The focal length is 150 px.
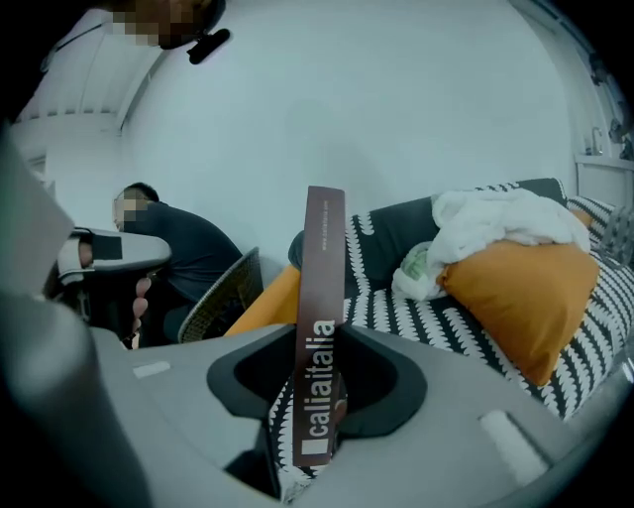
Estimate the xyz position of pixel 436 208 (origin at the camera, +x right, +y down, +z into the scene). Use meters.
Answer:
(0.384, -0.131, 0.401)

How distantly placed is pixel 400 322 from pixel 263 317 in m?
0.357

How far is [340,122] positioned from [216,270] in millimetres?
713

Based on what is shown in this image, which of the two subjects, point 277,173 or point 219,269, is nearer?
point 219,269

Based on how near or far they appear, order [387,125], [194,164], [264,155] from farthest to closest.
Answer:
[194,164] → [264,155] → [387,125]

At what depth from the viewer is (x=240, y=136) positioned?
578 millimetres

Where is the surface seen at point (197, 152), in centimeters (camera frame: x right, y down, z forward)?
(-70.2, -57.4, 65.3)

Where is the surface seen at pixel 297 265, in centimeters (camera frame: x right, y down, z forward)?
(-7.4, 6.1, 57.6)

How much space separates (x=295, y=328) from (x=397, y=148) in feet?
2.109

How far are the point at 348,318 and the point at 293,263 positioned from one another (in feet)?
0.954

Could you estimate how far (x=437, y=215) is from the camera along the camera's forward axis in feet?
1.311

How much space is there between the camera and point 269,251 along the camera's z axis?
2.373 ft

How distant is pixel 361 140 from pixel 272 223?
50.9 cm

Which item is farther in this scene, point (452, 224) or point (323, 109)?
point (323, 109)

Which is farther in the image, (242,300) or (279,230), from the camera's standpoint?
(279,230)

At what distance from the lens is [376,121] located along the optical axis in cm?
44.1

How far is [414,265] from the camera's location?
392mm

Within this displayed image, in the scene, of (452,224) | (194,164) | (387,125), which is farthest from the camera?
(194,164)

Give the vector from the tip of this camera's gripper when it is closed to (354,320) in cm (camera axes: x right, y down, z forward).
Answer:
(11.9, 16.1, 31.4)

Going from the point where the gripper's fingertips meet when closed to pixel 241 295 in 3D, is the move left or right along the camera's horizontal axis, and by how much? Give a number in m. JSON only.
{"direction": "left", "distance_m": 0.241}

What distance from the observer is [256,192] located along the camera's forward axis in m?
0.651

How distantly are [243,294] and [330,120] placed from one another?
718 mm

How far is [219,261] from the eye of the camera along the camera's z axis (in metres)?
0.478

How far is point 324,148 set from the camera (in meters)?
0.523

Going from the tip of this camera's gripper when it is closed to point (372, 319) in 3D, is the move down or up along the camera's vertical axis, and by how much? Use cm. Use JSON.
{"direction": "down", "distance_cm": 15.0}

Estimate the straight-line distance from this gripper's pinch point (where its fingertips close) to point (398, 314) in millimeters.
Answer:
387

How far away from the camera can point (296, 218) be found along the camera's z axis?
0.641m
